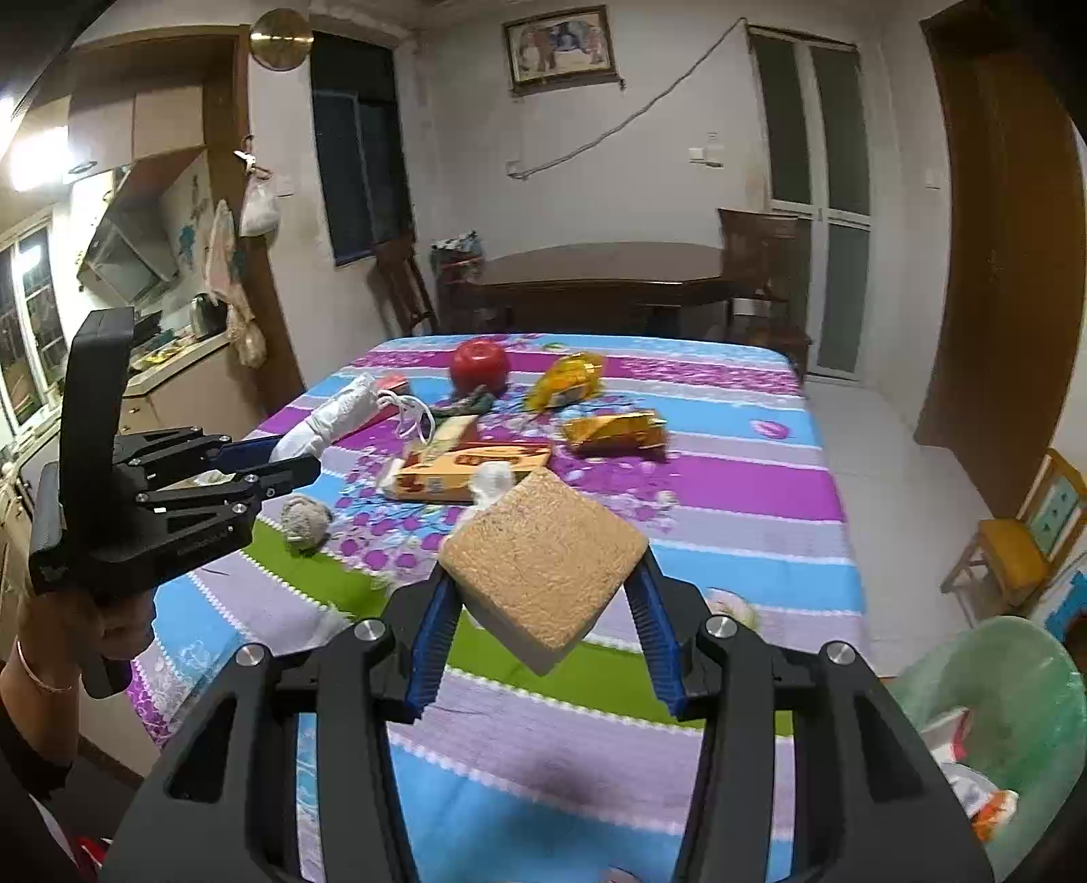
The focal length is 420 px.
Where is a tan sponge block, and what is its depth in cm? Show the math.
Position in the image: (537, 565)
Edge pixels: (484, 510), (599, 613)
Size in the image = sqrt((599 - 484)**2 + (613 - 510)**2) = 154 px
Real size ~ 3.9 cm
Distance = focal length * real size / size in the image = 420 * 3.9 / 154 = 10.6 cm
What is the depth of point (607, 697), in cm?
18.7
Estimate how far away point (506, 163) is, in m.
1.87
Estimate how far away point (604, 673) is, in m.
0.20
